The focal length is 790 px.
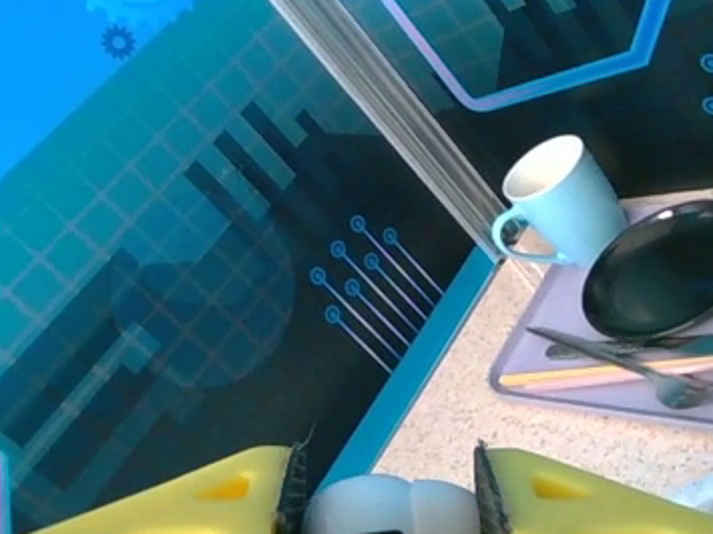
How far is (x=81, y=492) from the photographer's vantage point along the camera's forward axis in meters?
0.677

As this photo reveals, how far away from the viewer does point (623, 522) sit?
7.2 cm

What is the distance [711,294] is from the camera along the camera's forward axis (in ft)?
1.908

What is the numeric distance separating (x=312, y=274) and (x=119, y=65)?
0.274m

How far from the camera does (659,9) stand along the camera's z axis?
58.7 cm

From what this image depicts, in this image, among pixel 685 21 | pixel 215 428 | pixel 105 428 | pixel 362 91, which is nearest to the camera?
pixel 685 21

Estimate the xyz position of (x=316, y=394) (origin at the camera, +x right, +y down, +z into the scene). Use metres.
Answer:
(-0.040, 0.126, 0.804)

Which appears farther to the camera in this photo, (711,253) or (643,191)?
(643,191)

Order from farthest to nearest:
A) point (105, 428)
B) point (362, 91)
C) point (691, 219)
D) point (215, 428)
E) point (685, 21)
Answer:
point (362, 91)
point (215, 428)
point (105, 428)
point (691, 219)
point (685, 21)

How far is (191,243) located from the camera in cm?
73.8

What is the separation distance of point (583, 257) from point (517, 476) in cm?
66.2

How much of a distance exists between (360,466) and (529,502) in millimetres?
715

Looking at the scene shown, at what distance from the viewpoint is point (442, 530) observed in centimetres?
8.6

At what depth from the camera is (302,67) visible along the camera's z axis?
2.653 feet

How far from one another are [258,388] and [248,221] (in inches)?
6.32

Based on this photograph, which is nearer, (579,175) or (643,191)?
(579,175)

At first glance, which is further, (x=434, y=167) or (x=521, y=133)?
(x=434, y=167)

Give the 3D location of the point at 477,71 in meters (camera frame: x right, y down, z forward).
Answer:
(0.119, -0.194, 0.761)

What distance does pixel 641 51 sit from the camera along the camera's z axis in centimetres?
62.8

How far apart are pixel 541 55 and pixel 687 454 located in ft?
1.196

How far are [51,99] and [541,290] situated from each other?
47.2cm

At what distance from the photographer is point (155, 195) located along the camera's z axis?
72.1 cm

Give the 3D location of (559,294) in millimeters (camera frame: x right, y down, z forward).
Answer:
(186, 24, 722)
